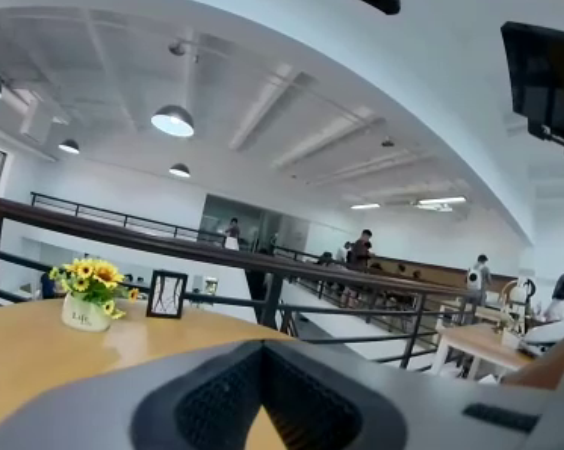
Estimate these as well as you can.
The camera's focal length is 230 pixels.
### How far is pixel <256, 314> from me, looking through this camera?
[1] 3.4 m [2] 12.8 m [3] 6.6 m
1

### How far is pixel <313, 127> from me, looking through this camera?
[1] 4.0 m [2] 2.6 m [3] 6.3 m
1

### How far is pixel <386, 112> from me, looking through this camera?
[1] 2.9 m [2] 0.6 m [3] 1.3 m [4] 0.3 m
3

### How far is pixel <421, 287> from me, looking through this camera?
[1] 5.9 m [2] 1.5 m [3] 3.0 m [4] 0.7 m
2

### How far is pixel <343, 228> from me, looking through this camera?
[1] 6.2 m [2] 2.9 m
1

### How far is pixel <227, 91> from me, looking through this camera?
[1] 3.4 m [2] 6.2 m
1

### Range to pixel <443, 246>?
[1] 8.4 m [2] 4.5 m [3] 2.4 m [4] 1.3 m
2

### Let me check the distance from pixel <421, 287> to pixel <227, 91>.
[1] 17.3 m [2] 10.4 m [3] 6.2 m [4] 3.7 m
4

